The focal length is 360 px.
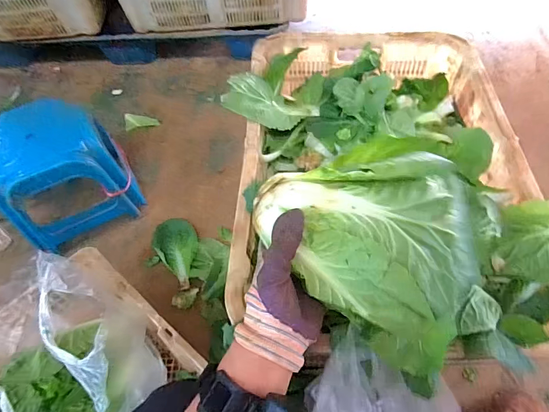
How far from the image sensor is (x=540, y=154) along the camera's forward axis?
1044 millimetres

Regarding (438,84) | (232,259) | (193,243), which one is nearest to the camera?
(232,259)

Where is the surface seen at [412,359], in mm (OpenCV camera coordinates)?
(132, 146, 335)

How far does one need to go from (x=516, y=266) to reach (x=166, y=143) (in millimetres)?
978

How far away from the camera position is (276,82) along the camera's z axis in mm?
745

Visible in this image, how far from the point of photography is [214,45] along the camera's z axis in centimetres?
134.2

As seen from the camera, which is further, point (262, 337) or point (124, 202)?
point (124, 202)

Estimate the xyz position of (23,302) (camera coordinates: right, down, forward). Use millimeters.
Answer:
(-413, 159, 612)

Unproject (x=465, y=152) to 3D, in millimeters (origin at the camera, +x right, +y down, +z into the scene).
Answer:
(364, -102, 661)

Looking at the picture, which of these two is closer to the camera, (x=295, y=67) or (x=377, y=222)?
(x=377, y=222)

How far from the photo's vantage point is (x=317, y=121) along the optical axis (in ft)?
2.35

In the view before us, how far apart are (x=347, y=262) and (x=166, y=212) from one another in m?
0.77

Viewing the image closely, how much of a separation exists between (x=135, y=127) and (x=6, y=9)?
515 mm

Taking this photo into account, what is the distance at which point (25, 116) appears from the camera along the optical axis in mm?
834

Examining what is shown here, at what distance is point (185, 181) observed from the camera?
104.2 cm

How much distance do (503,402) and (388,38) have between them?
2.571 feet

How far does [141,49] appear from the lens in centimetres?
136.1

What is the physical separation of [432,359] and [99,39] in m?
1.41

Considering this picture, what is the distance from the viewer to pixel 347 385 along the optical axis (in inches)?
13.68

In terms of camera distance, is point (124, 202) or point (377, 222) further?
point (124, 202)

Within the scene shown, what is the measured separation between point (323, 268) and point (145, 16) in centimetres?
116.7

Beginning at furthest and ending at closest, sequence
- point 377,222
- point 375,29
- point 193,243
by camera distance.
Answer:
point 375,29 > point 193,243 > point 377,222

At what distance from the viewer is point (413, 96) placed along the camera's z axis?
2.505ft
